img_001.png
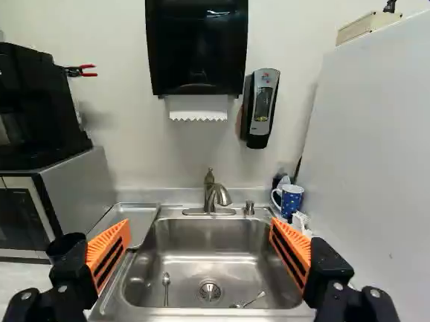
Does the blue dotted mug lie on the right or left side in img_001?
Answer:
right
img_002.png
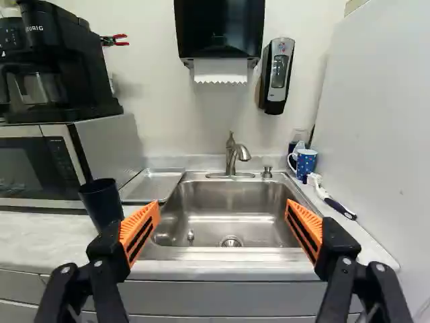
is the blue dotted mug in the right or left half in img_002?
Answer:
right
